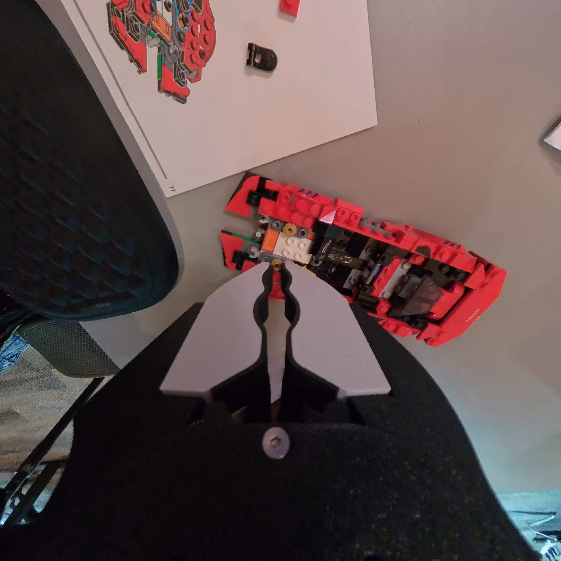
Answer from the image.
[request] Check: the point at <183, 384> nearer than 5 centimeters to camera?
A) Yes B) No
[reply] B
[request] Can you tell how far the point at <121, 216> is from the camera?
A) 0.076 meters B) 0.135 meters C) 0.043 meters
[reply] B
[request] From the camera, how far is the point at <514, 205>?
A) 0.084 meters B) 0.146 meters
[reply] B
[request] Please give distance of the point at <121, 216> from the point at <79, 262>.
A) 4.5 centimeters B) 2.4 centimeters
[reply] A
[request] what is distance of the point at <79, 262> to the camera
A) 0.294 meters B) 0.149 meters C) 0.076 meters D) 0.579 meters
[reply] B
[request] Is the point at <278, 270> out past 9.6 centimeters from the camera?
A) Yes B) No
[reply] A
